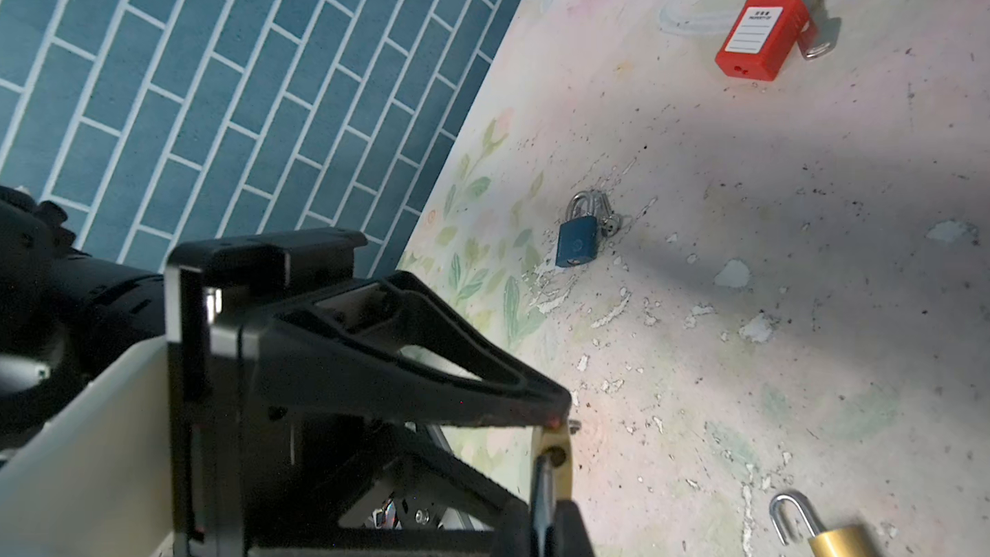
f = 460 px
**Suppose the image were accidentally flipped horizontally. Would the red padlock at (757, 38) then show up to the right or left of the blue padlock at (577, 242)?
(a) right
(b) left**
(b)

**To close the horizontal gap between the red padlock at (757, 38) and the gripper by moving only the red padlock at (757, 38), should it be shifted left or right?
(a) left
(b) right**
(a)

